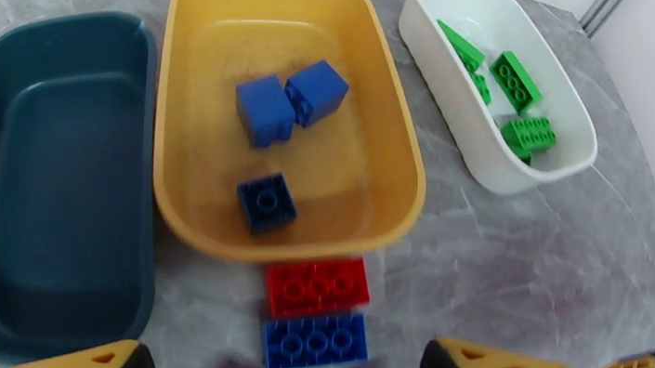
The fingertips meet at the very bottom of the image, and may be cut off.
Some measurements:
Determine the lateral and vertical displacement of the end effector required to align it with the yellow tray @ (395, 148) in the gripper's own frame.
The gripper should go 0.071 meters right and 0.024 meters down.
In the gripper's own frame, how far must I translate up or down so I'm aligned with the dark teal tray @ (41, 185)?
Move the gripper 0.042 meters down.
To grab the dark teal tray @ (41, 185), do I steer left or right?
The answer is left.
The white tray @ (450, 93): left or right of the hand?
Pretty sure it's right.
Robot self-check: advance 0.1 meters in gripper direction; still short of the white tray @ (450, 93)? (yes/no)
yes
